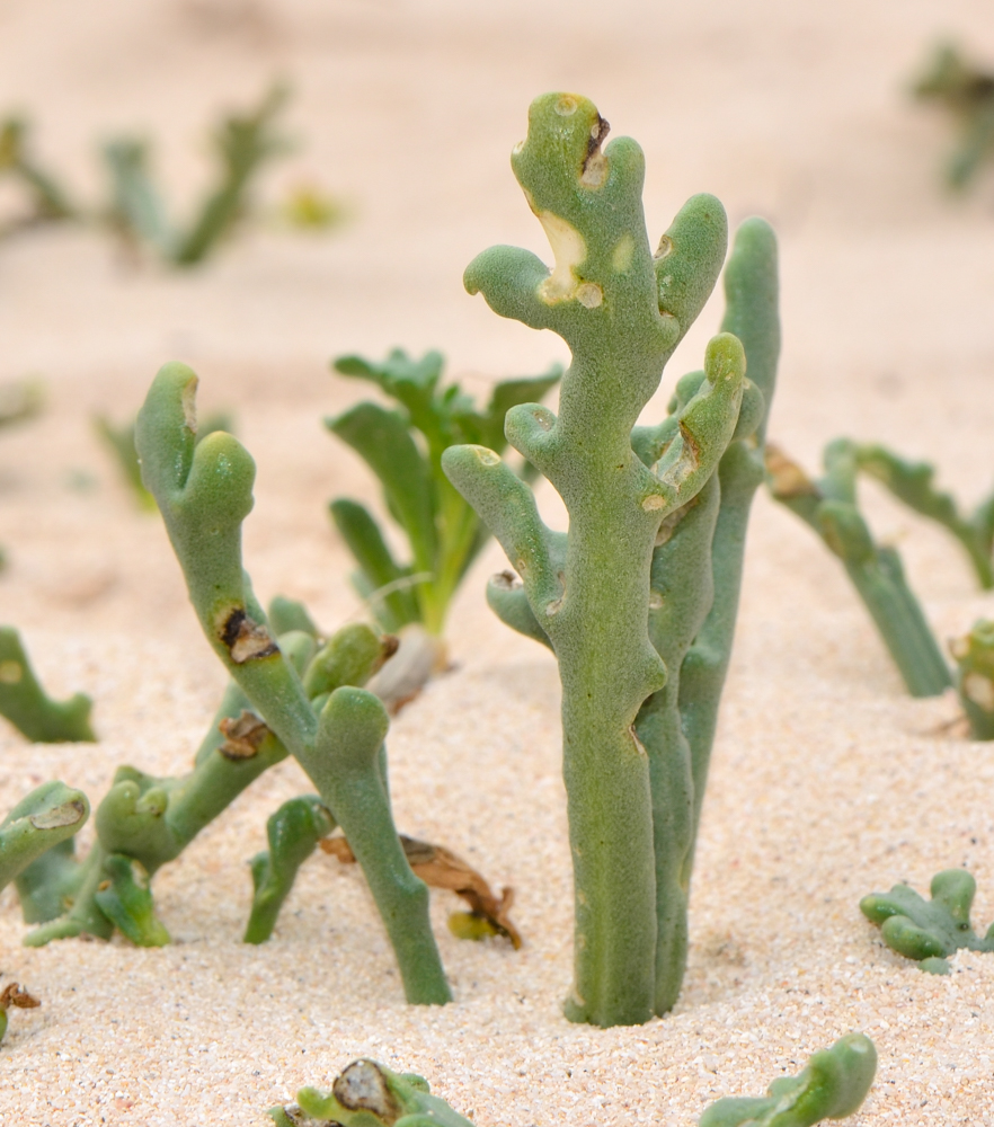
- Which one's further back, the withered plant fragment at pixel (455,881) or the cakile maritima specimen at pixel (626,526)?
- The withered plant fragment
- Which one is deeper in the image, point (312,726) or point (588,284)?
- Point (312,726)
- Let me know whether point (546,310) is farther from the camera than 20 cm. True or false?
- False
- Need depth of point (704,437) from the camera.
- Approximately 15.3 cm
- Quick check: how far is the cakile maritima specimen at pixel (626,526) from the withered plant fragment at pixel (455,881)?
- Approximately 4.8 cm
